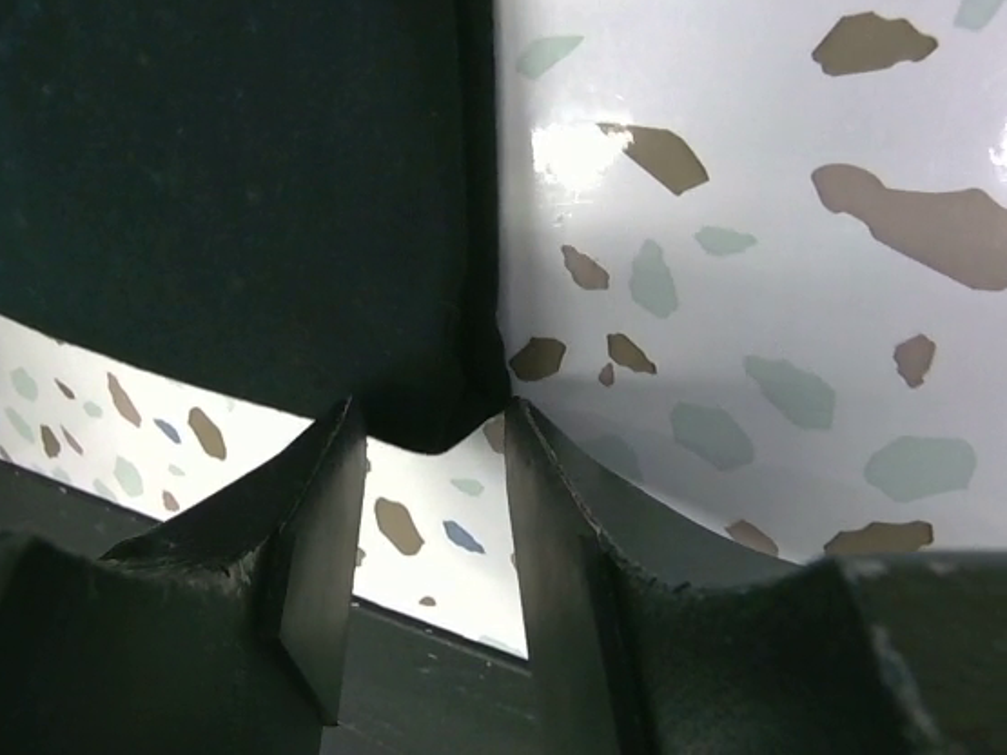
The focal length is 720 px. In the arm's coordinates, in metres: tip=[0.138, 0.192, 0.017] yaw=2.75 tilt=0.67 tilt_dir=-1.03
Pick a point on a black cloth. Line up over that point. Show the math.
Black cloth: pixel (169, 124)
Where the gripper would land: (440, 410)
Offset right in the picture ≈ -0.071 m
Offset up in the picture ≈ 0.052 m
Picture right, in the arm's axes = (cos(yaw), sin(yaw)) = (cos(2.75), sin(2.75)) = (-0.924, 0.382)
Picture up, in the arm's axes = (-sin(yaw), cos(yaw)) = (-0.382, -0.924)
Move = offset right * picture right + offset up * picture up = -0.071 * (-0.924, 0.382) + 0.052 * (-0.382, -0.924) = (0.046, -0.075) m
Target = tip + move = (0.138, 0.192) + (0.046, -0.075) = (0.184, 0.117) m
Length of the move = sqrt(0.046^2 + (-0.075)^2) = 0.088 m
Lined up before moving (within 0.02 m)? 0.088 >= 0.02, so no
